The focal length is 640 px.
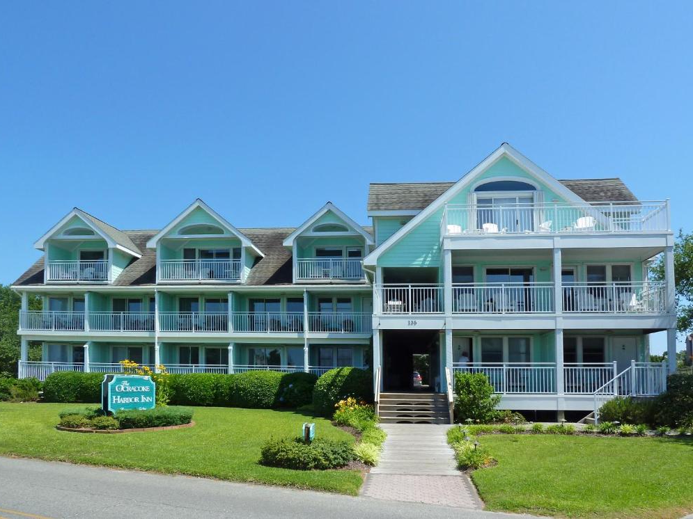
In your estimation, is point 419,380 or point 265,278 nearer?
point 265,278

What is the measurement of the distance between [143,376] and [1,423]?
13.8 ft

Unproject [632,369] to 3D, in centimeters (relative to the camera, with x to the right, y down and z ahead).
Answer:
(922, 353, 2063)

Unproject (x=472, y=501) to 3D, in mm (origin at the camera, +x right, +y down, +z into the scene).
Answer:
(2135, 4100, 10848)

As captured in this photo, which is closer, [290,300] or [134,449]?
[134,449]

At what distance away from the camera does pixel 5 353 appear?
4495 centimetres

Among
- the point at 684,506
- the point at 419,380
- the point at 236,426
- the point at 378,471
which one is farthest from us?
the point at 419,380

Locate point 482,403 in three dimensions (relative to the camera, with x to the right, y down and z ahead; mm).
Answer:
(4330, 4585, 20415)

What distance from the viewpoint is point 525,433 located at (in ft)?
59.6

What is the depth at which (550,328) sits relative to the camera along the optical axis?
21.6 m

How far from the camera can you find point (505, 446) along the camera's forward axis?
51.4ft

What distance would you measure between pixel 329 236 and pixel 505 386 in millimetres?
12724

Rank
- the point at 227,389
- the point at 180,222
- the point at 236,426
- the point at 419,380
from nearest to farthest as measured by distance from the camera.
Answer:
1. the point at 236,426
2. the point at 227,389
3. the point at 180,222
4. the point at 419,380

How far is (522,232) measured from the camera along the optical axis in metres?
22.3

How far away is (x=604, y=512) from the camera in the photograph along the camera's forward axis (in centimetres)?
972

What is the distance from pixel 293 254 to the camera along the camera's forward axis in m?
30.6

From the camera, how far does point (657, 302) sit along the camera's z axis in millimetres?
21483

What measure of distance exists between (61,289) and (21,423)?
14106mm

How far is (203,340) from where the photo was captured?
3107 cm

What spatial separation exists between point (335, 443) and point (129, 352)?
22.5m

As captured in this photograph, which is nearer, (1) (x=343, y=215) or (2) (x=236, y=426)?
(2) (x=236, y=426)

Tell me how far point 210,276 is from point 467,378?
15535mm

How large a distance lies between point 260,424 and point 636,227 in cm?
1454
